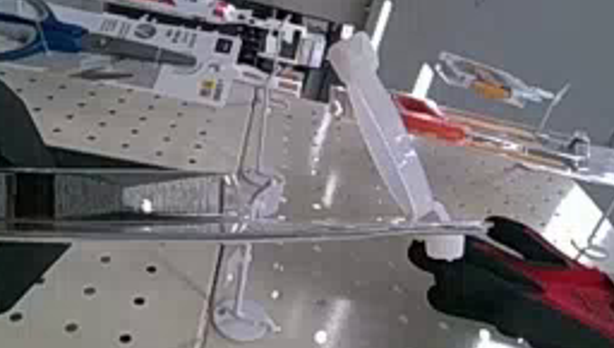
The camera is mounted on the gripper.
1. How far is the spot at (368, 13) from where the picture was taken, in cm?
It's about 626.5 centimeters away.
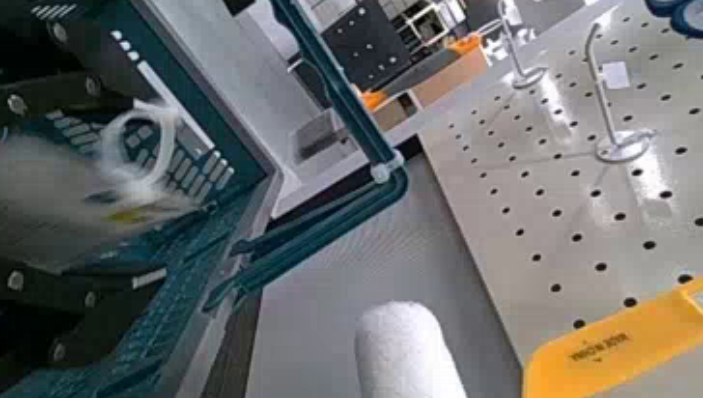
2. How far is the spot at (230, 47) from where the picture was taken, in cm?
It's about 326.9 centimeters away.
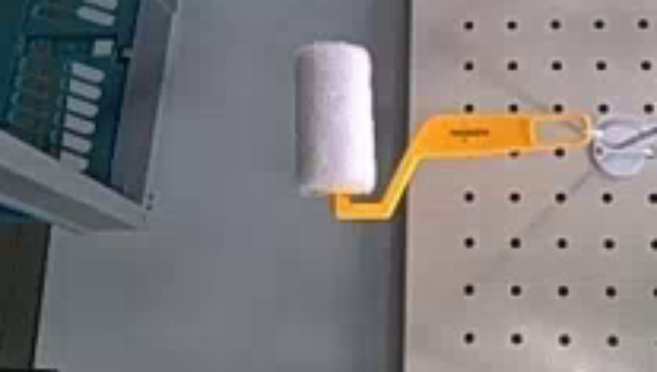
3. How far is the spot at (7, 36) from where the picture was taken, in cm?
It's about 34.9 centimeters away.
